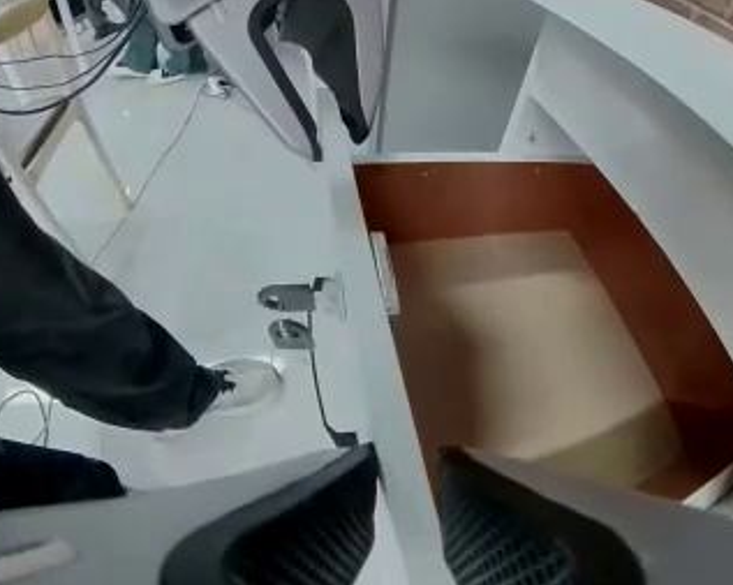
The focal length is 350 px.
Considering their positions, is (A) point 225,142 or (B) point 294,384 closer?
(B) point 294,384

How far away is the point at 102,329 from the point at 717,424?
675 mm

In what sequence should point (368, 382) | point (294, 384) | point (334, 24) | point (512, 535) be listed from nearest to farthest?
point (512, 535), point (368, 382), point (334, 24), point (294, 384)

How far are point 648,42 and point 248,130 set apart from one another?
136.4cm

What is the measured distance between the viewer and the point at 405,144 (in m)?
0.68

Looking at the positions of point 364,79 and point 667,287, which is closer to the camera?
point 364,79

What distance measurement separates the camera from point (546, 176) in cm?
27.7

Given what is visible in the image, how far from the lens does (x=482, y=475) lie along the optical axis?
9.0cm

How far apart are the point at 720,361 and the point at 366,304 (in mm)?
279

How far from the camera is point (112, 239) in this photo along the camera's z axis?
3.107 ft

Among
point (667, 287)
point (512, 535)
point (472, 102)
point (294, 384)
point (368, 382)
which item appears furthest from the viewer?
point (294, 384)

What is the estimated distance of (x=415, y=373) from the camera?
26.0cm

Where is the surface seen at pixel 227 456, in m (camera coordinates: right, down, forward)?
(-0.285, 0.331, 0.666)

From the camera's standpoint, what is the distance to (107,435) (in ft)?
2.22

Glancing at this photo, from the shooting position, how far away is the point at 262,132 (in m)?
1.21

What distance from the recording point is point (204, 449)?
2.203 feet

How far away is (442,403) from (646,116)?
0.737ft

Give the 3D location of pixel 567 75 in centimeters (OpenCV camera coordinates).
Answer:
(13.1, -14.5, 18.5)

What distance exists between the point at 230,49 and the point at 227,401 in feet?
2.20

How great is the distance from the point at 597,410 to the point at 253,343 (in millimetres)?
711

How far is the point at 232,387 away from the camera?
689mm

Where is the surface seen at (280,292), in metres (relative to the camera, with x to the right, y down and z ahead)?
(-0.065, 0.000, 0.266)

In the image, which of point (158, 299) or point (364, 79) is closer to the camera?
point (364, 79)
